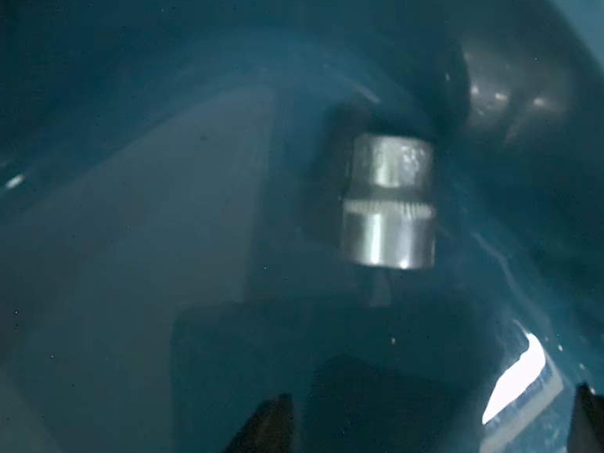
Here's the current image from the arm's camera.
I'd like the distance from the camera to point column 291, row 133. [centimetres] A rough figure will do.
Roughly 11 cm from the viewpoint.
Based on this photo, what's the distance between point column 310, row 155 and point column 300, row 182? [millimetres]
6 mm or so.
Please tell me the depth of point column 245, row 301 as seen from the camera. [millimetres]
Close to 116 mm.
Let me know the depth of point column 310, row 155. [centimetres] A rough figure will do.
11 cm.
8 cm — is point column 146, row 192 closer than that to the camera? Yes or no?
No
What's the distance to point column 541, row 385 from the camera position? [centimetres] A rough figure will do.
Estimated at 12 cm.
